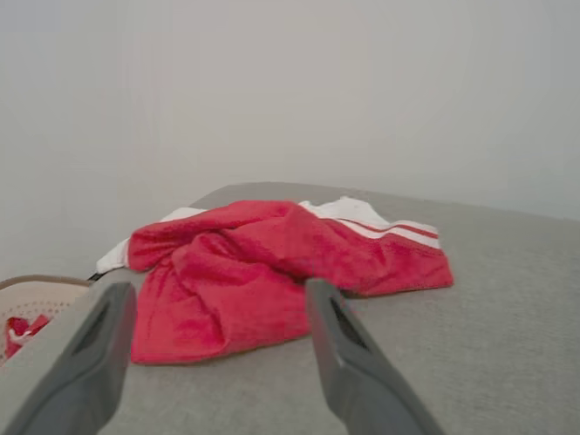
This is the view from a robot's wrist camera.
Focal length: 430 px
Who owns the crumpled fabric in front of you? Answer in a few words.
Can't tell from the photo.
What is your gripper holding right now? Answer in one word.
Nothing
depth of the surface at <391, 227>
A rough figure will do. Say it as you would aloud.
Thirty-six centimetres
Estimate depth: the garment @ <237, 261>. A rough figure will do. Say it as you would aloud.
Thirty-two centimetres
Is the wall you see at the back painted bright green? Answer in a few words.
No, it's pale grey.
Camera-to-surface at <249, 308> range? A rough figure will do. Say it as you would aloud.
Twenty-eight centimetres
